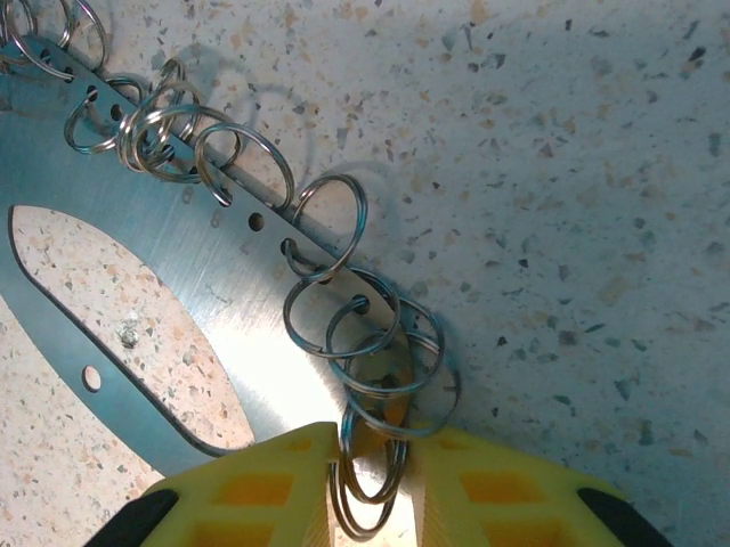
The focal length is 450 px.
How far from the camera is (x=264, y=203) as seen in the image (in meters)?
0.102

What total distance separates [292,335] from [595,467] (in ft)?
0.214

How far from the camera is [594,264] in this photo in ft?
0.259

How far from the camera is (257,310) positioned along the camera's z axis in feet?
0.346

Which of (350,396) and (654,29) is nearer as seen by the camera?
(654,29)

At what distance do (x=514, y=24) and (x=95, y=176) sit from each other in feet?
0.362

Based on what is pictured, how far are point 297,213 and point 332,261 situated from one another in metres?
0.014

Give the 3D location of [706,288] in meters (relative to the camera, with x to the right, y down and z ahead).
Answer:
(0.056, 0.002, 0.073)

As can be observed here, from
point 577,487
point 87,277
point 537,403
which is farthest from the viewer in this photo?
point 87,277

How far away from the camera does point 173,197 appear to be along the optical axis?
0.112 m

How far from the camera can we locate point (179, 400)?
4.62 inches

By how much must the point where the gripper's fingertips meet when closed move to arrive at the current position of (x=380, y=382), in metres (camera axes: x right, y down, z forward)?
(0.002, -0.012, 0.002)

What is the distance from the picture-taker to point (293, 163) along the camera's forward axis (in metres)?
0.099

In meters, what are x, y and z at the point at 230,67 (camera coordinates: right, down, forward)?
(-0.031, -0.048, 0.102)

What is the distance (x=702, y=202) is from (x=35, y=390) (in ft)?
0.585

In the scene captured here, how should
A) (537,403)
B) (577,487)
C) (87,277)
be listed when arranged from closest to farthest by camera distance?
(577,487) < (537,403) < (87,277)

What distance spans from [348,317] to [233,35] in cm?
6.9

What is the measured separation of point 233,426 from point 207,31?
0.096 metres

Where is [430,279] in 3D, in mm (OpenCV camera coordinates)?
(13, 0, 90)

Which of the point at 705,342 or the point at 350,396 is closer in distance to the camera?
the point at 705,342

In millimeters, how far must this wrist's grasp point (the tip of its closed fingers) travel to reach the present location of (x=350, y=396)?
11

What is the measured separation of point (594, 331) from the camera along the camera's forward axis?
0.080 m

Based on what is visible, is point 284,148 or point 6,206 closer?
point 284,148

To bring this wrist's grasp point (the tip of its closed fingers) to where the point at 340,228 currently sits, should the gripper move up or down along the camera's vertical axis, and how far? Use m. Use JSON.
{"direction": "up", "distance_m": 0.045}

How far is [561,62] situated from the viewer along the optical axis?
78mm

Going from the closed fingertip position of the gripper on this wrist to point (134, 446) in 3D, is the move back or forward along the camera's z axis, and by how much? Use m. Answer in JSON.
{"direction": "forward", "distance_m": 0.032}

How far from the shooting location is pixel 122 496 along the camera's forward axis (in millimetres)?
129
